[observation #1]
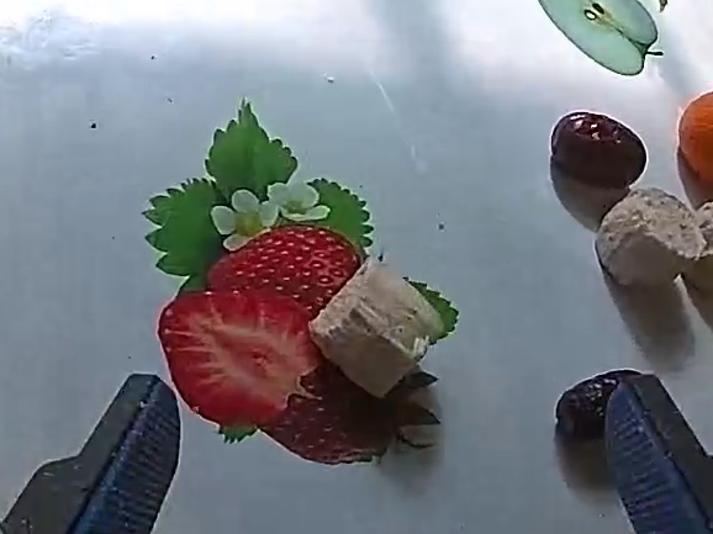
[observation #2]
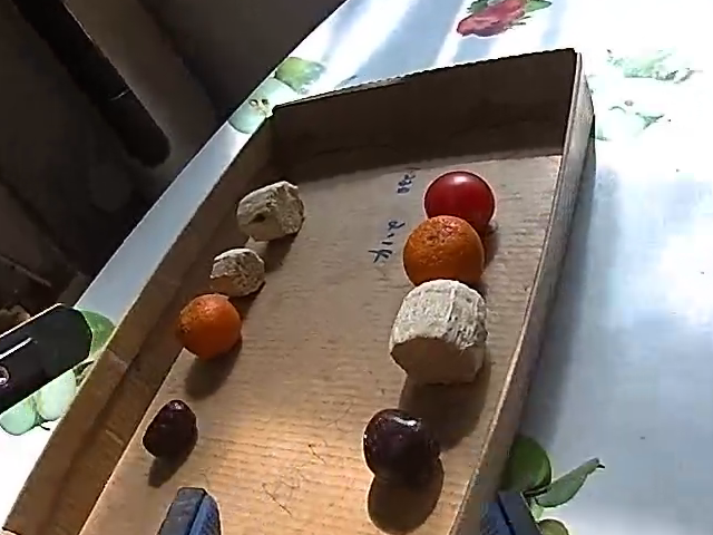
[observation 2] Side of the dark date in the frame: left.
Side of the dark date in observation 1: right.
